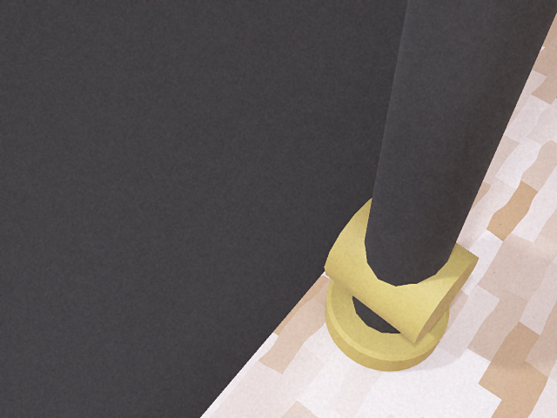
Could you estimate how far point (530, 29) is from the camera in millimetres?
278

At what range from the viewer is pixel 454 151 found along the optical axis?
0.349 meters

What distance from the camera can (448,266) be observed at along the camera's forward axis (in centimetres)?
49.6

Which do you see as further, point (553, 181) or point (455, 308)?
point (553, 181)

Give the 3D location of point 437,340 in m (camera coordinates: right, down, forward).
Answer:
(0.146, 0.121, 0.580)

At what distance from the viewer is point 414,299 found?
496 millimetres

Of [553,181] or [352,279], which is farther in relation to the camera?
[553,181]

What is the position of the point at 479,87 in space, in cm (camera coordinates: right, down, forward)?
(9.7, -5.9, 30.6)

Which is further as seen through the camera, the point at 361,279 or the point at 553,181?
the point at 553,181

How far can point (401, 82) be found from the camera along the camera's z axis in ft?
1.107

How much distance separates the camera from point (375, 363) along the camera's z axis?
58.0cm

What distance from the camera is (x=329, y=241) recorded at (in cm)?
159.9

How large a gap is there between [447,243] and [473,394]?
0.688 ft

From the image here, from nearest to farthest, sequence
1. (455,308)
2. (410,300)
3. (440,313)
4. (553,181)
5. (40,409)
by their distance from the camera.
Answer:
(410,300)
(440,313)
(455,308)
(553,181)
(40,409)

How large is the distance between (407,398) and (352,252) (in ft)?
0.535

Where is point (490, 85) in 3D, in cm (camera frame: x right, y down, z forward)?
(10.2, -5.9, 30.4)

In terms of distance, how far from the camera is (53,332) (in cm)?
145.1

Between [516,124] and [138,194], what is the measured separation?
1.119 meters

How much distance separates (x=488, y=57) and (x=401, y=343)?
34.5cm

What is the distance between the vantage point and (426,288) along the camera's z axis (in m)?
0.492

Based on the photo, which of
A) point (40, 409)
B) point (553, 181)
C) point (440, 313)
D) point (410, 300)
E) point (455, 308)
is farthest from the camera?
point (40, 409)

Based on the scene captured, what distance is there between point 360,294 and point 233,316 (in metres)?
0.983

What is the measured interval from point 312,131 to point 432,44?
1517 millimetres
